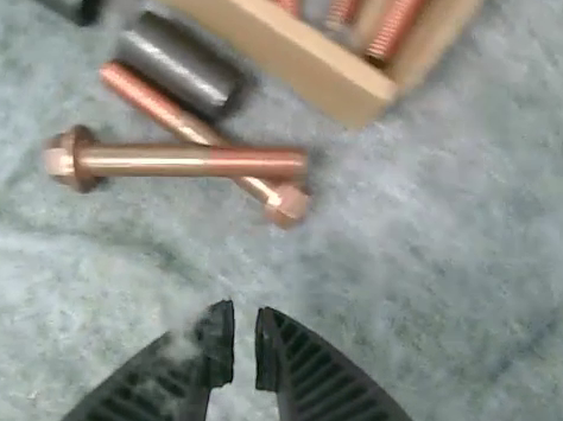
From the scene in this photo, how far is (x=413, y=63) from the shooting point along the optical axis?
0.153 m

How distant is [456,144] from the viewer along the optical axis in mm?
183

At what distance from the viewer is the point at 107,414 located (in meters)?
0.090

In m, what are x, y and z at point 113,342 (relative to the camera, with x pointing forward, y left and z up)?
(0.166, 0.052, -0.041)

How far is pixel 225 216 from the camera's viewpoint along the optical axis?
173 mm

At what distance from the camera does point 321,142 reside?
0.179 m

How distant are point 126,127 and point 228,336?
88mm

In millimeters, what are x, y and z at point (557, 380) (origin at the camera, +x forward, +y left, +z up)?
(177, -92, -57)

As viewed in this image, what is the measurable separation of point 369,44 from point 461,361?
0.357 ft

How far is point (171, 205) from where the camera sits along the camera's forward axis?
17.2 cm

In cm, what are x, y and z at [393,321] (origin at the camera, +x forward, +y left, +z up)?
(17.4, -3.7, -3.7)

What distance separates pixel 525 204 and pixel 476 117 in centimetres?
3.4

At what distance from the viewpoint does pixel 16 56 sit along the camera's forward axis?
0.570 ft

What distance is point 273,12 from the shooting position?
14.3cm

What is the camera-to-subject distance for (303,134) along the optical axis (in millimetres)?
179

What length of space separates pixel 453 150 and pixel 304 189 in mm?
53

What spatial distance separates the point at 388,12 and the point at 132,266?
0.116m
